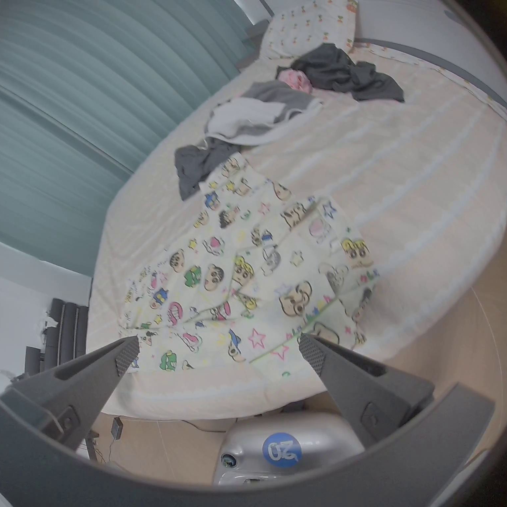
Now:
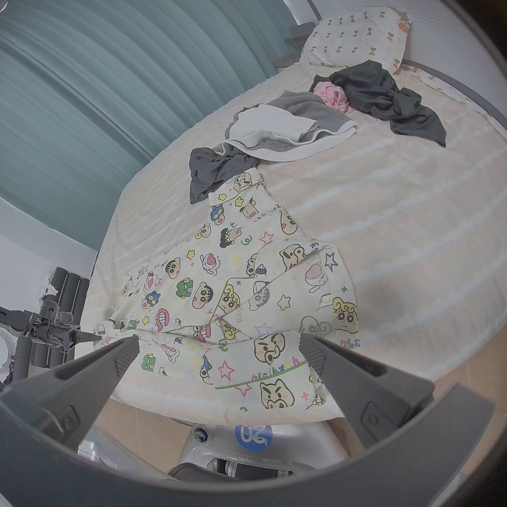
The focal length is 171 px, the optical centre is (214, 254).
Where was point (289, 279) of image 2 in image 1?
[296, 237]
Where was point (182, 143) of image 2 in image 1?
[161, 152]
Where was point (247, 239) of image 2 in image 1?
[246, 214]
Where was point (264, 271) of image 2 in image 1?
[269, 236]
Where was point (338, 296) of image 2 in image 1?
[345, 237]
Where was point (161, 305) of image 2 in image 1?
[171, 299]
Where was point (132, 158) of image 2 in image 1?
[113, 176]
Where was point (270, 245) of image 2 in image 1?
[270, 213]
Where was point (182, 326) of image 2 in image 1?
[199, 312]
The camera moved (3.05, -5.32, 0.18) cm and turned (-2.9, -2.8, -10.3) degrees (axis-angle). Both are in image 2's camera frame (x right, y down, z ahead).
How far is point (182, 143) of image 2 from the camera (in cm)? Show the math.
Same point in image 1: (161, 152)
Lens distortion: too large to triangulate
Estimated depth ~ 93.2 cm
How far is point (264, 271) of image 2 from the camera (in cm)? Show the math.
Same point in image 1: (269, 236)
Lens distortion: small
Corrected for the turn = (269, 236) rotated by (2.9, 2.8, 10.3) degrees = (282, 238)
Shift in y = 238 - 271 = -33 px
Pixels from centre = 238 - 254 = -16 px
Depth = (focal length * move down - pixels from centre * move ahead) / shift = (171 * (-5.32) - (-16) * 0.18) / (-33) = (-909.72 - (-2.88)) / (-33) = -906.84 / (-33) = 27.5 cm
